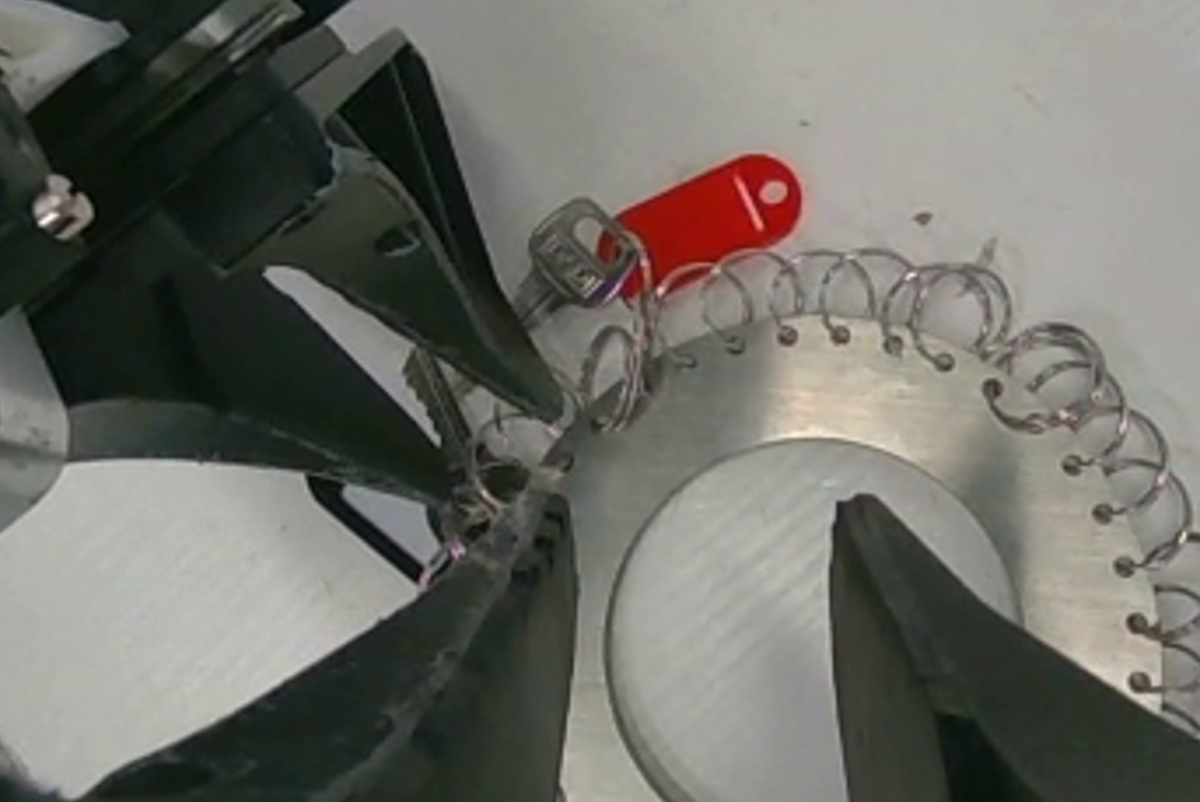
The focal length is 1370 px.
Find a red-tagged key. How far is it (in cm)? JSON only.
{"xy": [746, 208], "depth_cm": 30.6}
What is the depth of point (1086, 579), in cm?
27.9
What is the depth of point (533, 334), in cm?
30.7
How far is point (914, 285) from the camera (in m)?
0.298
